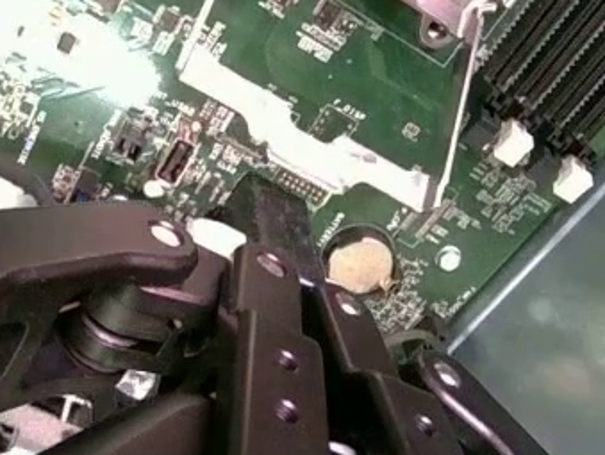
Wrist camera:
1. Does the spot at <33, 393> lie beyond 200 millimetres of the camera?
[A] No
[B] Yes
[A] No
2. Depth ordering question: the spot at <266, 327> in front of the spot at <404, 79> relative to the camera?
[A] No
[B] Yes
[B] Yes
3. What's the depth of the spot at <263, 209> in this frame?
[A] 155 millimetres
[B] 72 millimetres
[A] 155 millimetres
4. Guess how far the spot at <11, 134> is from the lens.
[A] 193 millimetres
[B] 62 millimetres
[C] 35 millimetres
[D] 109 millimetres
[A] 193 millimetres
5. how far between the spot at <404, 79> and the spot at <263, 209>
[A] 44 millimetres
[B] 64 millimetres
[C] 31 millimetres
[B] 64 millimetres
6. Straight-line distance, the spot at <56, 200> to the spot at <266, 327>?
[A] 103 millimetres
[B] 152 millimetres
[A] 103 millimetres
